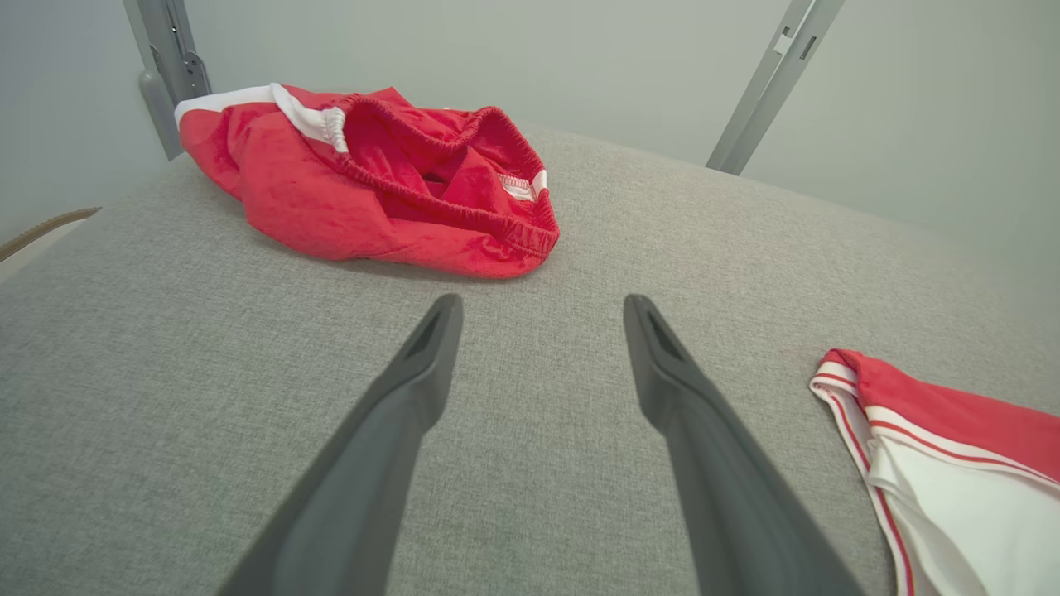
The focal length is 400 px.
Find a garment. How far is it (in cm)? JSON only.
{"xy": [366, 176], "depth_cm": 22.7}
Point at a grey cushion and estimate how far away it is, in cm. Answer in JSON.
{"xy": [196, 342], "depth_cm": 18.9}
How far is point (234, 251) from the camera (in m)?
0.230
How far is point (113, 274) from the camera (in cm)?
20.8
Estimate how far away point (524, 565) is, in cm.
16.0
